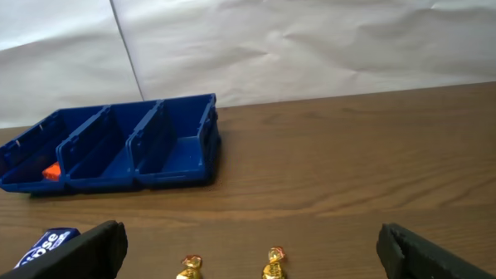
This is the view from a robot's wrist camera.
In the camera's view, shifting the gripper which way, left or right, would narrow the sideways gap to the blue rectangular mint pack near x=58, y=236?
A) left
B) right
A
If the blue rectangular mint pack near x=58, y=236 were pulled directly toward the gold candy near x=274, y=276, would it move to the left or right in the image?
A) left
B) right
B
